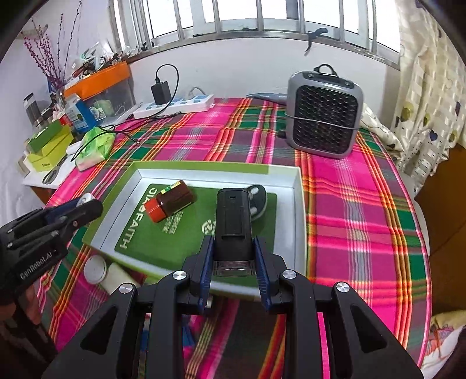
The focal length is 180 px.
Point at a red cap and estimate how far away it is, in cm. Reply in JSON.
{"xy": [155, 210], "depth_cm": 18.6}
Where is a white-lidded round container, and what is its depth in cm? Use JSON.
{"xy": [94, 268], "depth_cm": 13.9}
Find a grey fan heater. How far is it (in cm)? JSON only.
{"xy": [324, 114], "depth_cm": 21.0}
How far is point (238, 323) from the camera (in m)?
0.131
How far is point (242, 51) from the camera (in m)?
0.448
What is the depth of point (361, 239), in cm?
16.4
